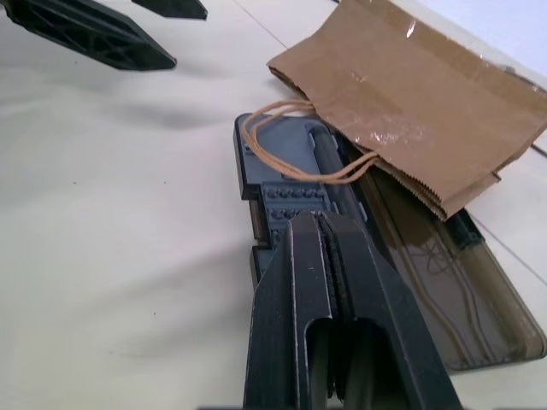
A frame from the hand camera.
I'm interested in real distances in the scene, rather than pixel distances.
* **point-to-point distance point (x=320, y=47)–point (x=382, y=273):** 276 millimetres
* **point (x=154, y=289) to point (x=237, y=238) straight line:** 49 millimetres
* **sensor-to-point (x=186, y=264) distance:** 172 millimetres
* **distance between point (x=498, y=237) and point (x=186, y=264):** 215 millimetres
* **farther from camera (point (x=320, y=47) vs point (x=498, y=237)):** point (x=320, y=47)
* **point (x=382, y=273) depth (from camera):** 64 millimetres
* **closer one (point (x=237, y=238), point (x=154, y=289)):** point (x=154, y=289)
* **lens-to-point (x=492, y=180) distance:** 229 millimetres
